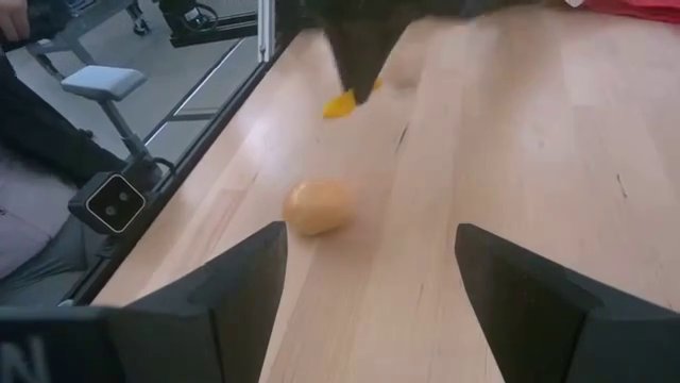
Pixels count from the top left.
the tan potato width, estimated: 5.7 centimetres.
the tan potato depth: 26.5 centimetres.
